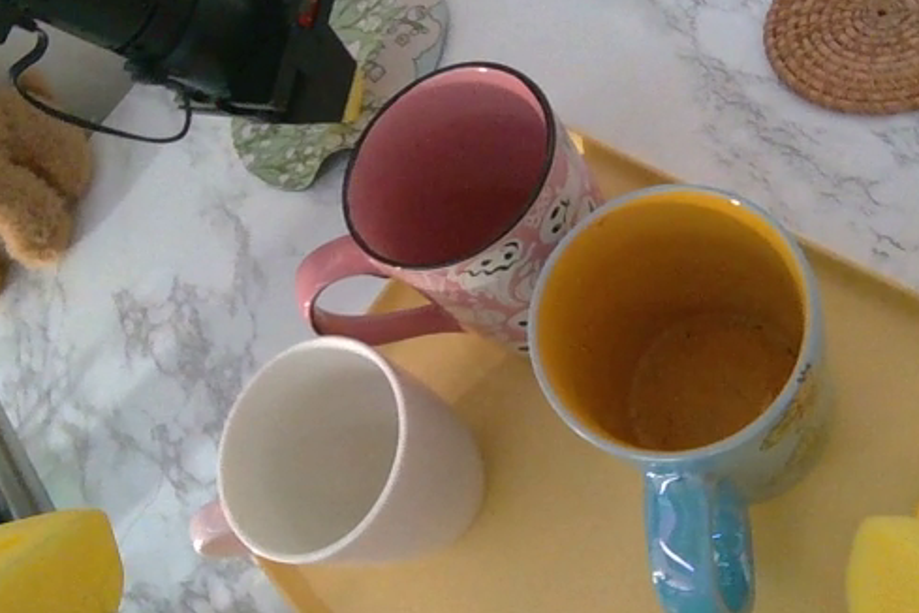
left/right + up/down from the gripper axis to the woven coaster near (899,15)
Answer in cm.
Right: 19.3 centimetres, up: 3.5 centimetres
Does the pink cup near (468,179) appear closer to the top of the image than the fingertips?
Yep
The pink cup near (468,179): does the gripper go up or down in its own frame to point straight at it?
Down
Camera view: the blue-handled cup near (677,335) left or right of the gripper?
Right
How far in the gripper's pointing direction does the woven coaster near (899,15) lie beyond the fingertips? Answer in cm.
29.4 centimetres
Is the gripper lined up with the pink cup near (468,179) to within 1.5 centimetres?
Nope
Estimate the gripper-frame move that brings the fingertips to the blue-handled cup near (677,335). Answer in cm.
Right: 8.3 centimetres, down: 8.9 centimetres, forward: 20.9 centimetres
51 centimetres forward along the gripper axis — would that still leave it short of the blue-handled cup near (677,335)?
Nope
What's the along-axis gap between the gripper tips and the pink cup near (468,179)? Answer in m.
0.230 metres
